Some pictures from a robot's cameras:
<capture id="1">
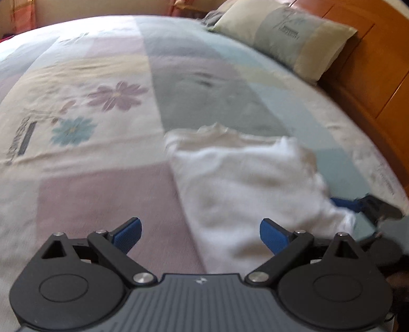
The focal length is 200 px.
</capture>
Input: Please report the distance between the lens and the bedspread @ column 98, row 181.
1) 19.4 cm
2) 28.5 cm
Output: 1)
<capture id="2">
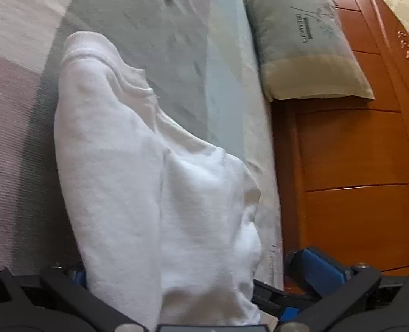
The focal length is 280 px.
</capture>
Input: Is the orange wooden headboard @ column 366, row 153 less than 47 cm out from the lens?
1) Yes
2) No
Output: 2)
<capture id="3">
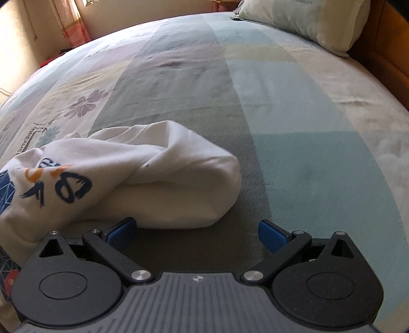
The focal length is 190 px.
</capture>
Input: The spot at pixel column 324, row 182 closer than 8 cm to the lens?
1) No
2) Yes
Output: 1)
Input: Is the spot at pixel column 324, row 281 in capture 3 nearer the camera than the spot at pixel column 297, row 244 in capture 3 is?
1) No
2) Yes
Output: 2)
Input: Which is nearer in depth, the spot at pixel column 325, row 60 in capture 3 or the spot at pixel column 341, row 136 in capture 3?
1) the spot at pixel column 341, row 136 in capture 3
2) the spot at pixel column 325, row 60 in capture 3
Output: 1)
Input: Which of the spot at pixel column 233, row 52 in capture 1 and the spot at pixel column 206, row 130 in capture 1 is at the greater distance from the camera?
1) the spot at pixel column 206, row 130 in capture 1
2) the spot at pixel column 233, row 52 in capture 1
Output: 2)
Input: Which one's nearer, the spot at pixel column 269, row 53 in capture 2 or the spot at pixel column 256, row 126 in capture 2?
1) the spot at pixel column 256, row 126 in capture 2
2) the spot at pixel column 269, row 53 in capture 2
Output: 1)
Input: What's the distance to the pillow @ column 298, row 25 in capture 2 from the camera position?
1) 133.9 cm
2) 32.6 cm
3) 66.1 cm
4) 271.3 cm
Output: 3)
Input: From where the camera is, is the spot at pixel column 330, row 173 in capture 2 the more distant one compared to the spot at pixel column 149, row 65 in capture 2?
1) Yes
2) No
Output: 1)
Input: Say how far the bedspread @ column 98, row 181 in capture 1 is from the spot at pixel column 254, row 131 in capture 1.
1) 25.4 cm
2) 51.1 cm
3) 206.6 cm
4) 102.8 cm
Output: 1)
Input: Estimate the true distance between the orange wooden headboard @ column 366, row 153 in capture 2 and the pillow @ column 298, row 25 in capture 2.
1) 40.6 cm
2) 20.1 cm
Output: 1)
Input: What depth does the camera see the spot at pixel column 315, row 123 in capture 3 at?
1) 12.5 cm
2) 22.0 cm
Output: 2)
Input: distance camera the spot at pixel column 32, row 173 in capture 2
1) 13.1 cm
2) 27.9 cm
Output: 1)
